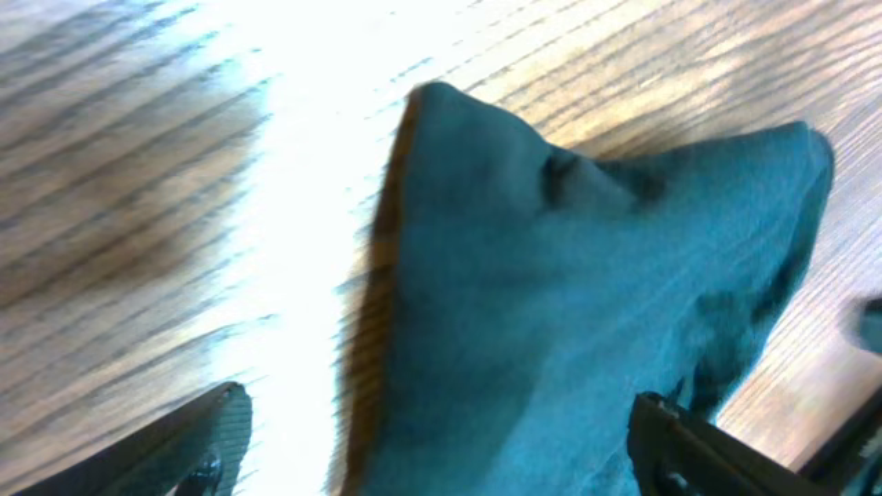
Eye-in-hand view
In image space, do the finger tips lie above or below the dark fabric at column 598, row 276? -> In the shot, the finger tips are below the dark fabric at column 598, row 276.
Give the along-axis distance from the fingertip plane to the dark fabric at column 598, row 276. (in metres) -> 0.078 m ahead.
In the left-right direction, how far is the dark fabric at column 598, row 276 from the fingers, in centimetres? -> Close to 6.0 cm to the right.
